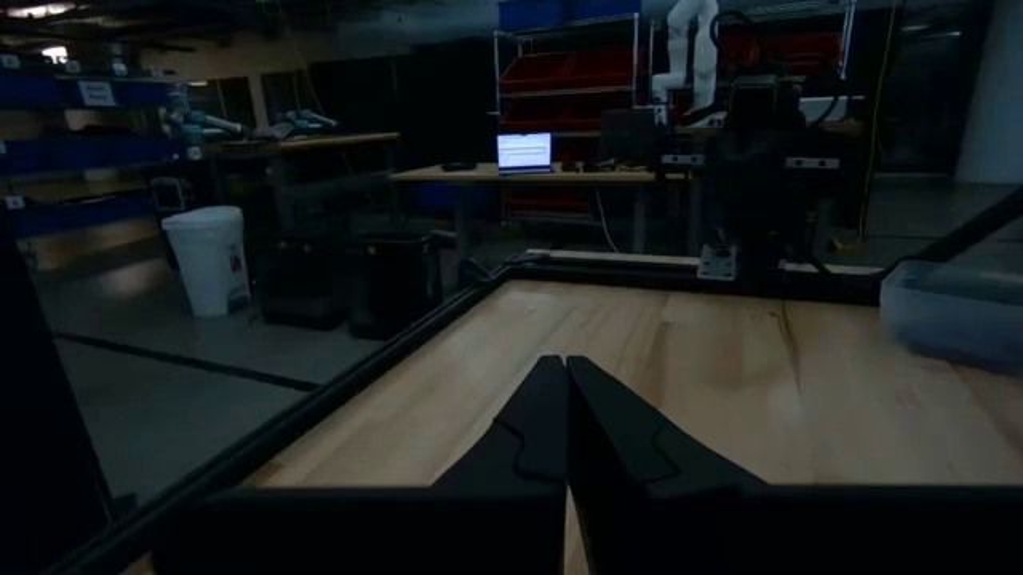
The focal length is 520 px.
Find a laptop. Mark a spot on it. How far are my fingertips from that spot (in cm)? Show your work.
Where the fingertips would meet: pixel (562, 382), depth ~ 11.0 cm
Laptop: pixel (523, 149), depth ~ 292.7 cm
Forward = object depth - fingertip depth = 292.7 - 11.0 = 281.7 cm
Right of the fingertips ~ 3.8 cm
Down from the fingertips ~ -82.7 cm
Total distance = sqrt(forward**2 + right**2 + down**2) = sqrt(281.7**2 + 3.8**2 + (-82.7)**2) = 293.6 cm
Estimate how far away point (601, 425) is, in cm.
7.5
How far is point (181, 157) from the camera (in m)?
3.407
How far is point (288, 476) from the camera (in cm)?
38.9
